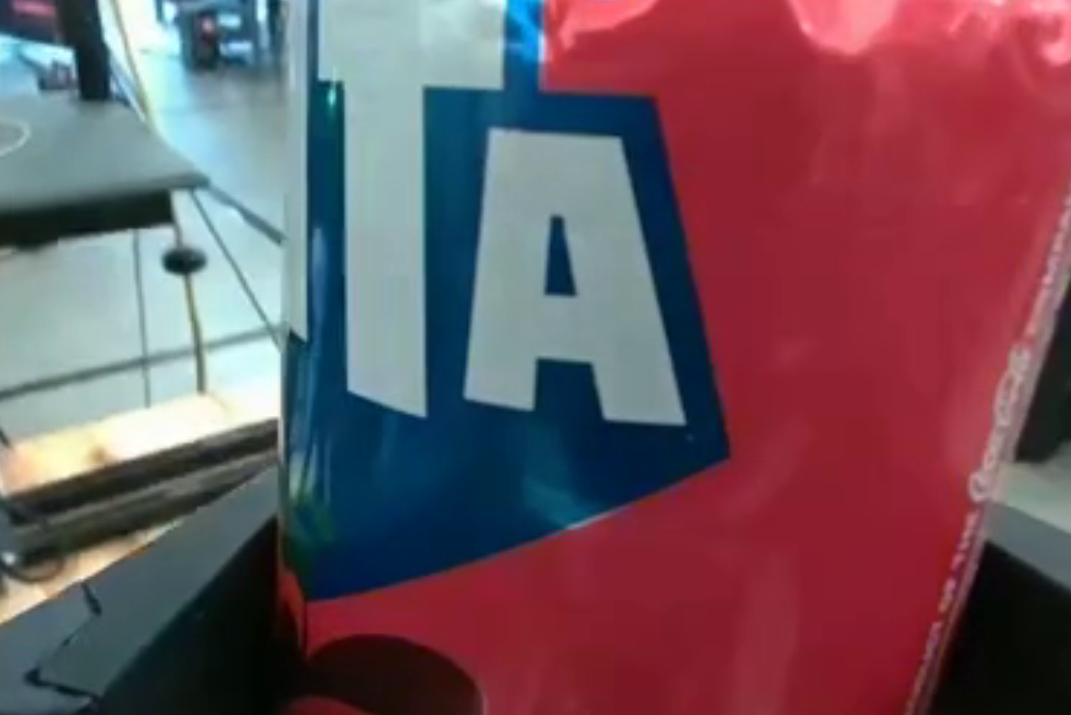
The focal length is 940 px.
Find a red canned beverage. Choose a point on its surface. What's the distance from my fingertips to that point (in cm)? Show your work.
Where the fingertips would meet: at (602, 499), depth: about 10.9 cm
Red canned beverage: at (710, 53), depth: about 5.4 cm
Forward = object depth - fingertip depth = 5.4 - 10.9 = -5.5 cm
Right of the fingertips: about 0.1 cm
Down from the fingertips: about -3.5 cm
Straight-line distance = sqrt(forward^2 + right^2 + down^2) = sqrt((-5.5)^2 + 0.1^2 + (-3.5)^2) = 6.5 cm
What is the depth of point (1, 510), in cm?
66.5
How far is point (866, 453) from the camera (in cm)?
6.3
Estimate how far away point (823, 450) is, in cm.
6.2
